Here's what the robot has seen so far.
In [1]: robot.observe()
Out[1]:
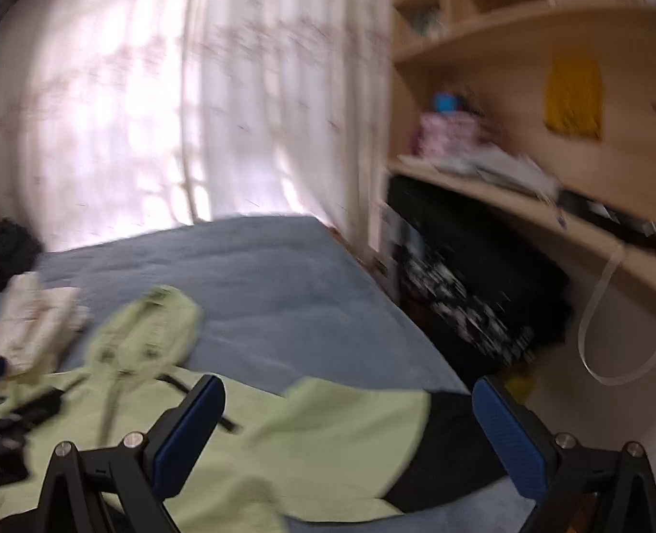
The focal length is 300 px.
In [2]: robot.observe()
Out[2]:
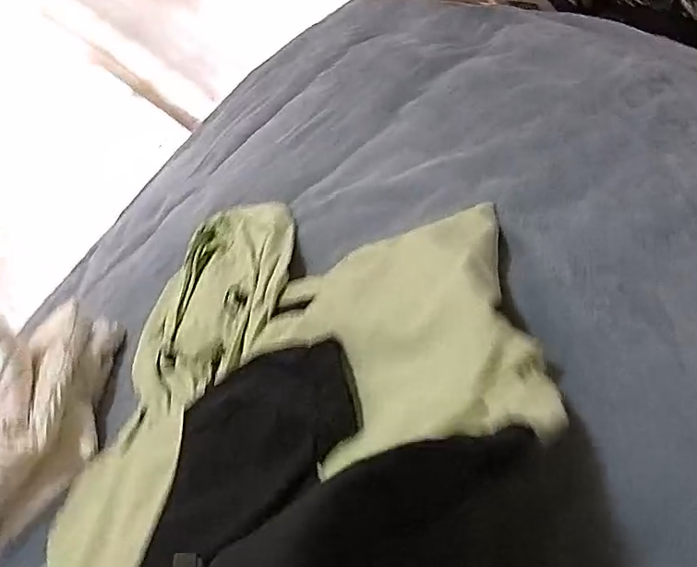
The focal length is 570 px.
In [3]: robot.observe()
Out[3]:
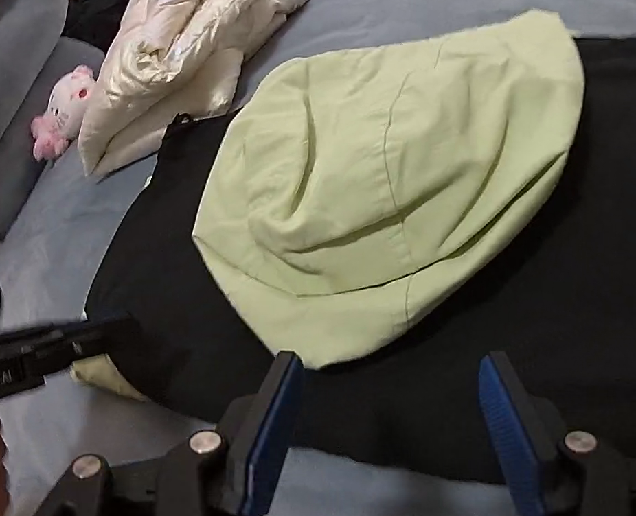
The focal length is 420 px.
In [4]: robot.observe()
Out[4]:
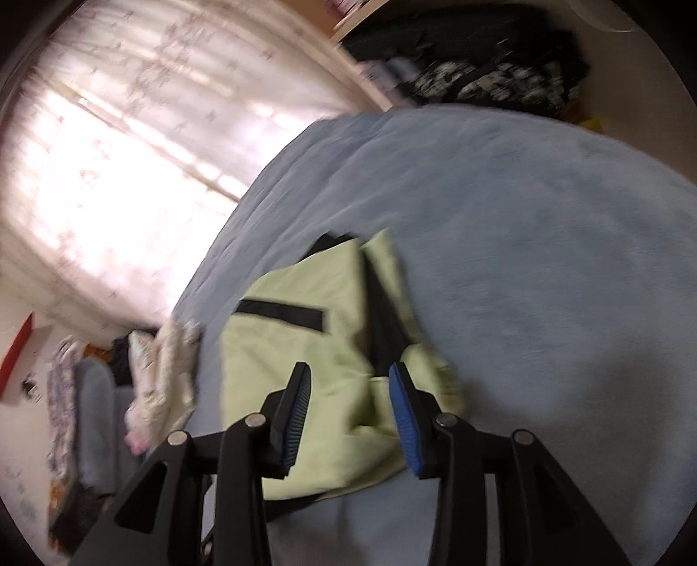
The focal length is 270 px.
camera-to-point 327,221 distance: 41.0 cm
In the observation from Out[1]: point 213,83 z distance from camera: 99.5 cm
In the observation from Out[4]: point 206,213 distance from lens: 115.4 cm
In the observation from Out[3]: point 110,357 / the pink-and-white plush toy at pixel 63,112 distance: 71.9 cm
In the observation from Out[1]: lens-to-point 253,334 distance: 54.4 cm
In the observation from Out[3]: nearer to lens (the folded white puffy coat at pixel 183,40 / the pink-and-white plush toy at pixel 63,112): the folded white puffy coat
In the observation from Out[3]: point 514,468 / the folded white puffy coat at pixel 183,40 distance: 46.1 cm
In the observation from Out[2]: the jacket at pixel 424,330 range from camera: 37.8 cm
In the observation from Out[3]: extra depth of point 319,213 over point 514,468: 12.9 cm
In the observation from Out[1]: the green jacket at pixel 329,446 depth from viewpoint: 32.0 cm
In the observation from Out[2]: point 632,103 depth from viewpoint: 40.8 cm
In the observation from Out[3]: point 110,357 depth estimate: 29.1 cm
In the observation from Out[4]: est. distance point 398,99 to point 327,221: 89.0 cm
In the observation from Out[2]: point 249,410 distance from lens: 45.3 cm
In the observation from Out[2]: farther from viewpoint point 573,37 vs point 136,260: point 136,260
